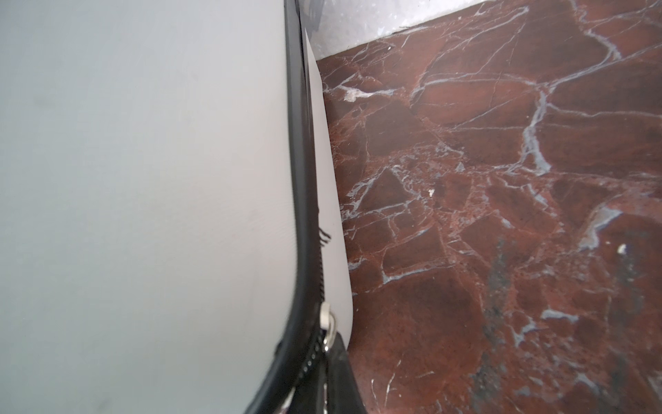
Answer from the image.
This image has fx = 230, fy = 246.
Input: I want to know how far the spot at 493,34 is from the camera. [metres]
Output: Maybe 0.239 metres.
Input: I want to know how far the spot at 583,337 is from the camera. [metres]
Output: Maybe 0.118 metres.
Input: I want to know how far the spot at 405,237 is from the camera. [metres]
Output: Maybe 0.181 metres.
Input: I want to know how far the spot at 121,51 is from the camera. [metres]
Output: Maybe 0.055 metres.
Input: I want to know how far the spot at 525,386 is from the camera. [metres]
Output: Maybe 0.119 metres.
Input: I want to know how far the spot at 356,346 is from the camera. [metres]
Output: Maybe 0.160 metres.
